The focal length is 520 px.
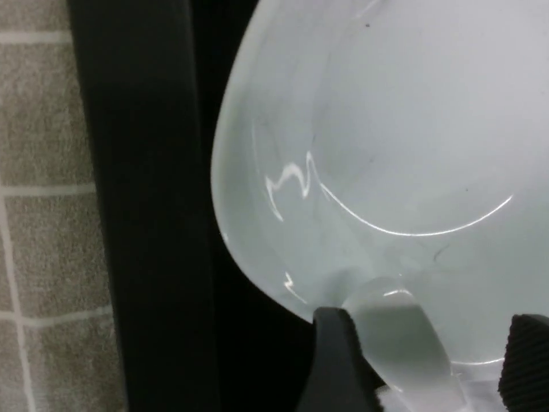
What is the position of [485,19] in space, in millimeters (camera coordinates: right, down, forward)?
(54, -48, 139)

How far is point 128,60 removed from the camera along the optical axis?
10.8cm

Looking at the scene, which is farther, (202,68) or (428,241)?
(428,241)

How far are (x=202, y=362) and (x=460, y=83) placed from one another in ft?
0.33

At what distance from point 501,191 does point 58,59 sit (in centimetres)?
12.5

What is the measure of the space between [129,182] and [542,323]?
9.4 centimetres

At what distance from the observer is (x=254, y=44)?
0.369 feet

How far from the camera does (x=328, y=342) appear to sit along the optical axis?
0.10 meters

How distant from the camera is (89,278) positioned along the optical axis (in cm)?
14.5

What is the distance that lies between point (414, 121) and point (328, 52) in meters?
0.03

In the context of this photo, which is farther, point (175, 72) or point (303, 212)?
point (303, 212)

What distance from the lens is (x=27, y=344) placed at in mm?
148

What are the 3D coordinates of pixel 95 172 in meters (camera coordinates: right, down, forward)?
(-0.040, -0.008, 0.115)

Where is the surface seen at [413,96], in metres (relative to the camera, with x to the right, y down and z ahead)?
(0.036, -0.029, 0.140)

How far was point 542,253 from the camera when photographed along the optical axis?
149 millimetres

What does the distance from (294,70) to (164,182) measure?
0.135 ft

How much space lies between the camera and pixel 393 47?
0.13 metres

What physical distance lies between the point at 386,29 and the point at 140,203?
0.07 meters

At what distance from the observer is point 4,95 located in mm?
126

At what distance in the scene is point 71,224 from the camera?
0.14m
